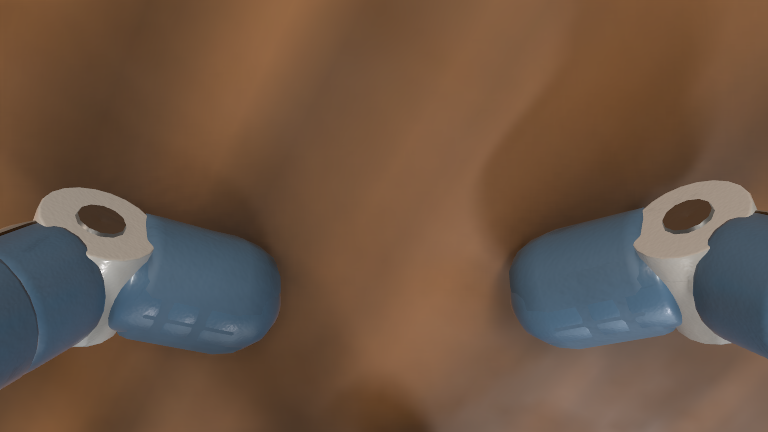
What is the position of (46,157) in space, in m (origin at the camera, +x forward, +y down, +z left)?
(0.112, -0.009, 0.052)

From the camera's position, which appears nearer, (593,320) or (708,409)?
(593,320)

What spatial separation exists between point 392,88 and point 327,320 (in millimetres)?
43

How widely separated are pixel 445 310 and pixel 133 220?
0.05 m

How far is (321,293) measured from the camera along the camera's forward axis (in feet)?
0.41

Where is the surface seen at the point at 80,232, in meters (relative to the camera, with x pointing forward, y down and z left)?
(0.096, 0.002, 0.040)

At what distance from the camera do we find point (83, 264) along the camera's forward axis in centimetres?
9.2

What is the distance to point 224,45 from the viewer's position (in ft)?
0.34

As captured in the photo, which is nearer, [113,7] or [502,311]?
[113,7]

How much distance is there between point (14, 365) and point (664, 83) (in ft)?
0.31

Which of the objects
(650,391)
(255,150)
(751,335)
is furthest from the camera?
(650,391)

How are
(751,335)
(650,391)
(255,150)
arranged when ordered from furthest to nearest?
(650,391) → (255,150) → (751,335)

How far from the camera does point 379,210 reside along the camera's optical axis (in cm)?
11.6

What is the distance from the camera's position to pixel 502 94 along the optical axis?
0.11m

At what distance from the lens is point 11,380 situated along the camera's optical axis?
0.09 metres

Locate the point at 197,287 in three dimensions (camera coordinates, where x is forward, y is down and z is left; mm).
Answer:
(103, 10, 26)

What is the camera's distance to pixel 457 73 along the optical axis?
10.6cm

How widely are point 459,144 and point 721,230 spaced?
3.9 cm

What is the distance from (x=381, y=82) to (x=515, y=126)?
2.1cm

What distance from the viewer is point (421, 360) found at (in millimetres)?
130

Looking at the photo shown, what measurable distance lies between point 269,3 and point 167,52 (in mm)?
17

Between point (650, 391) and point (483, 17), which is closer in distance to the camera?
point (483, 17)

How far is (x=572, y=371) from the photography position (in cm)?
13.1
